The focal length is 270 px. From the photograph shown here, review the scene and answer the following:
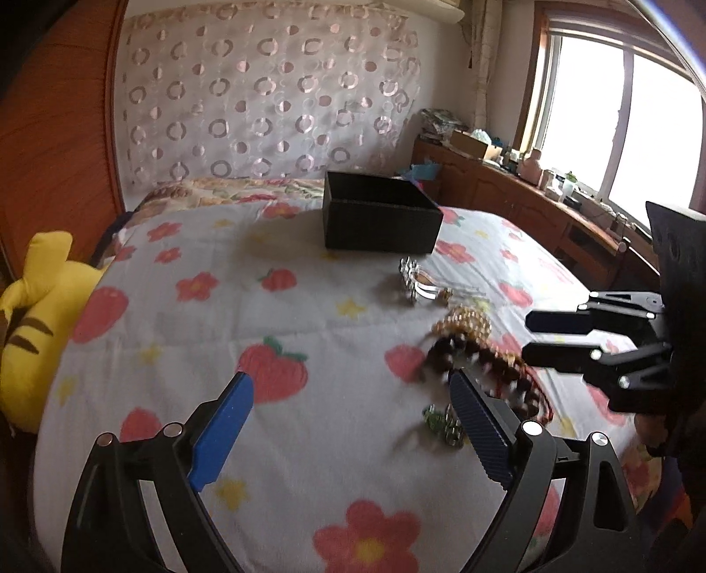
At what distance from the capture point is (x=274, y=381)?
16.2 centimetres

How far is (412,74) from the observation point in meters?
1.566

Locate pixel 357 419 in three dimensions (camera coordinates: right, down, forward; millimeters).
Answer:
(3, 71, 151)

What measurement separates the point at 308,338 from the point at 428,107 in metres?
2.421

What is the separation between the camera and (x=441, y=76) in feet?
5.332

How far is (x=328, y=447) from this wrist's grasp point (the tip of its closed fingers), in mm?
49

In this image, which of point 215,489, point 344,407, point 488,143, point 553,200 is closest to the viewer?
point 215,489

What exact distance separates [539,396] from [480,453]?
0.425 ft

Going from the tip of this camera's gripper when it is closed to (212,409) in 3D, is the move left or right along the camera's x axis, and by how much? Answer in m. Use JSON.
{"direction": "left", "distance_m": 0.048}

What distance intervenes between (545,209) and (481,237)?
45.34 inches

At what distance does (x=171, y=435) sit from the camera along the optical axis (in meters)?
0.061

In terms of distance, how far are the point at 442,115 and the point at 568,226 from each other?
1.485 meters

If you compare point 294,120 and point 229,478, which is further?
point 294,120

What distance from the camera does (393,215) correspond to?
0.271 meters

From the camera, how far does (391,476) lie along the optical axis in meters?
0.124

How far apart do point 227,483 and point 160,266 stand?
23.1 centimetres

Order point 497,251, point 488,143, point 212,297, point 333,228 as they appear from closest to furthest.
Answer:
1. point 212,297
2. point 333,228
3. point 497,251
4. point 488,143

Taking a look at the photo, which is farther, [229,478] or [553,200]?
[553,200]

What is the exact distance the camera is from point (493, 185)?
4.636 feet

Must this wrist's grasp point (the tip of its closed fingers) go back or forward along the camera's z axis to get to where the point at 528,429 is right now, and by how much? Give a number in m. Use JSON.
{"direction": "back", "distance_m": 0.067}

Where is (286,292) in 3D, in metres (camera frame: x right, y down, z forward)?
(-0.057, -0.007, 0.230)

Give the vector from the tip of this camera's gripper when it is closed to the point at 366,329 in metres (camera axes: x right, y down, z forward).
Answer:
(0.011, -0.012, 0.079)

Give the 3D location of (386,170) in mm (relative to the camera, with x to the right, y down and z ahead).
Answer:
(290, -1100, 2110)

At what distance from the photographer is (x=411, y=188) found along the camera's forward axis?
0.357 m

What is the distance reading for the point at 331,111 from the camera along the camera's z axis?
1.663m

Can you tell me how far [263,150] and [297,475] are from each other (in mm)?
2078

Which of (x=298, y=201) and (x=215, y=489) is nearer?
(x=215, y=489)
